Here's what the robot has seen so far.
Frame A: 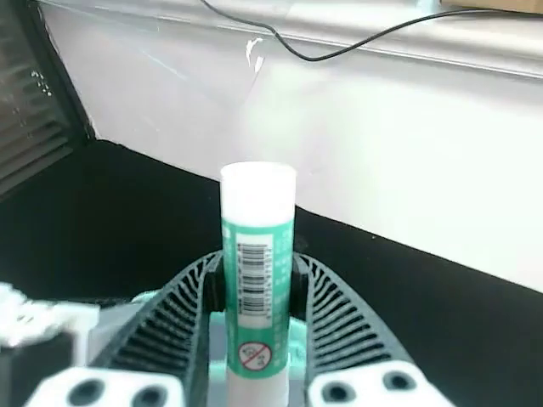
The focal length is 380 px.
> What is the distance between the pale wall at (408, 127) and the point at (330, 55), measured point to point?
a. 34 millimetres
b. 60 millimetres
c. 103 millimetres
c.
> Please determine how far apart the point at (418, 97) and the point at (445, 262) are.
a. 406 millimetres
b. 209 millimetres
b.
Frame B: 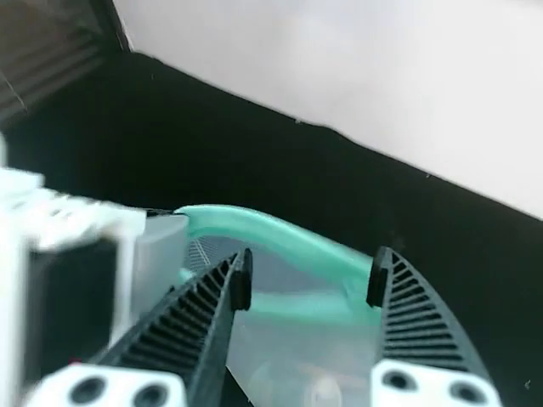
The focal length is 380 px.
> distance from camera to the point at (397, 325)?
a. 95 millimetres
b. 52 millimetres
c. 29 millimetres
a.
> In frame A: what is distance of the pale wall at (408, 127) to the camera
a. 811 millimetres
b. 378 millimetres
b.
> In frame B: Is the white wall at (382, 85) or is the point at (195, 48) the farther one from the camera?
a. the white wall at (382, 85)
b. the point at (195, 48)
b.
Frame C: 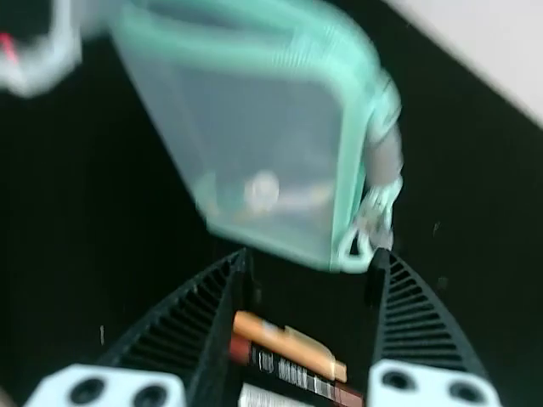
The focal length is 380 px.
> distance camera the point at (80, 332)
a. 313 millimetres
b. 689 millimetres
a.
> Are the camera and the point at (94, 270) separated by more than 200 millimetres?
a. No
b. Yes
b.
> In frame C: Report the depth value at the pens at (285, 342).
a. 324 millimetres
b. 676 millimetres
a.
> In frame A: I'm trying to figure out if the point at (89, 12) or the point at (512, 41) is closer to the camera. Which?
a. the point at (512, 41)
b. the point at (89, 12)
a.
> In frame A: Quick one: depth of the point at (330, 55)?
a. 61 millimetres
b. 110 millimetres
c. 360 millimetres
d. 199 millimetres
c.
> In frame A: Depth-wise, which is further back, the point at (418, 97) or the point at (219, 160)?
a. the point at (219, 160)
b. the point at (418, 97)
a.
